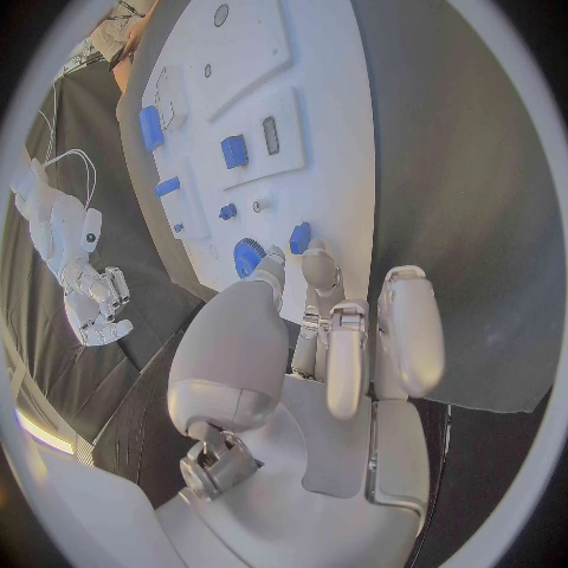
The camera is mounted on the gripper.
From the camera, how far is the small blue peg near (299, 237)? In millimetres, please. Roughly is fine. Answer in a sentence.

The camera is separated from the small blue peg near (299, 237) by 134 millimetres.

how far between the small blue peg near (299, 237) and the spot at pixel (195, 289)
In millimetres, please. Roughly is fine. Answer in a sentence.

A straight line from the small blue peg near (299, 237) to the spot at pixel (195, 289) would be 451 millimetres long.

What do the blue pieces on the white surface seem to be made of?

Plastic, by the look of it

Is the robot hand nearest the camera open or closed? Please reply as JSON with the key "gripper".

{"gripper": "open"}

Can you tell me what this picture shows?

A grey robot hand reaches over a white surface holding various blue pieces, with another robot hand off to the left and dark cloth around them.

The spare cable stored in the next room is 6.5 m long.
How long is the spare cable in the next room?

6.5 m

